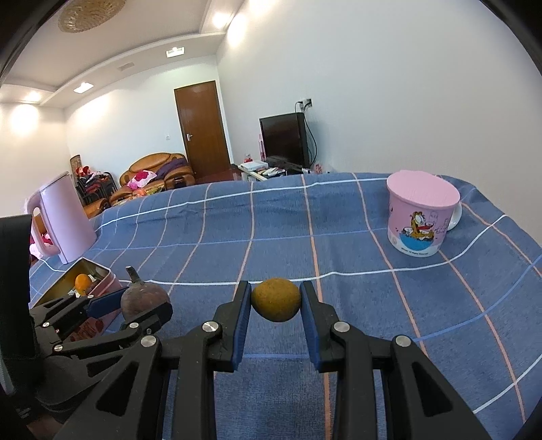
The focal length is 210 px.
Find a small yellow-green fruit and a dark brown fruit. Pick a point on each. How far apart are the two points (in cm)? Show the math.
Small yellow-green fruit: pixel (277, 298), depth: about 10.4 cm
Dark brown fruit: pixel (142, 297), depth: about 14.3 cm
Offset in the image plane: about 11.4 cm
Depth offset = 14.3 - 10.4 = 3.9 cm
Distance = sqrt(offset in the image plane^2 + depth offset^2) = sqrt(11.4^2 + 3.9^2) = 12.0 cm
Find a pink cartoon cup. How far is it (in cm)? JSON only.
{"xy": [424, 200], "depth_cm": 18.2}
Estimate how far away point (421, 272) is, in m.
0.195
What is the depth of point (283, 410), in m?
0.106
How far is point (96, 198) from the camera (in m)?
2.675
